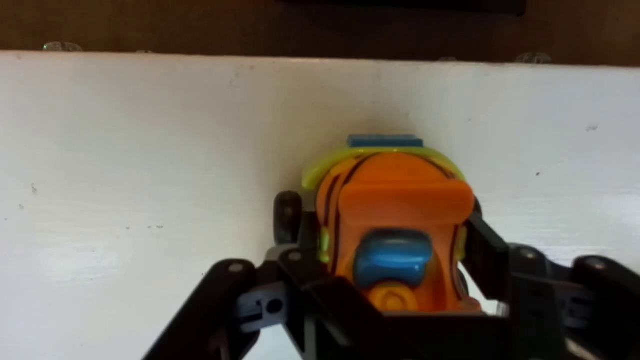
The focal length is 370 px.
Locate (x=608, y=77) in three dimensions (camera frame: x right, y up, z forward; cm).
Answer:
(14.2, 5.2, 18.2)

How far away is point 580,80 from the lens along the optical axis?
181mm

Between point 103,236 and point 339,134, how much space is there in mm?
126

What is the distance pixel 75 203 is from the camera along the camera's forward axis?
0.17 metres

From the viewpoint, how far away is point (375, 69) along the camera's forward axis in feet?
0.56

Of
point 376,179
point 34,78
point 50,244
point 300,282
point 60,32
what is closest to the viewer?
point 300,282

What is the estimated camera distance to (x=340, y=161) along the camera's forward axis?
0.16 meters

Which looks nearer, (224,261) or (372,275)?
(224,261)

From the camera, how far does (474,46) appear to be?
927 millimetres

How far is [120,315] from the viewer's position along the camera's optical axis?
19.2cm

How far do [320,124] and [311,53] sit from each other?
0.77 meters

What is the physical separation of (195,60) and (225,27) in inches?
30.56

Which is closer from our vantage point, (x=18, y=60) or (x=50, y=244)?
(x=18, y=60)

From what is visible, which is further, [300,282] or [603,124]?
[603,124]

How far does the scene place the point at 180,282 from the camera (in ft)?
0.62

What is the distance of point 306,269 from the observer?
0.12 meters

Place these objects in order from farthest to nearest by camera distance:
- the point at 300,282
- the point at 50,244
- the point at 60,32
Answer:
1. the point at 60,32
2. the point at 50,244
3. the point at 300,282

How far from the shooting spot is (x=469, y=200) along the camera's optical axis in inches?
5.22

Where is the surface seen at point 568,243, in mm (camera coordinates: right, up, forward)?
(138, -34, 206)

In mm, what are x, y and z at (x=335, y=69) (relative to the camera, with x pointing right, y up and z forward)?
(6, 52, 168)

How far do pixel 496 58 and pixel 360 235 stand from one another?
975 millimetres

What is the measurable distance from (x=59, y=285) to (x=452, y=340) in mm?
191

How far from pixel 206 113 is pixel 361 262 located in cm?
9.7
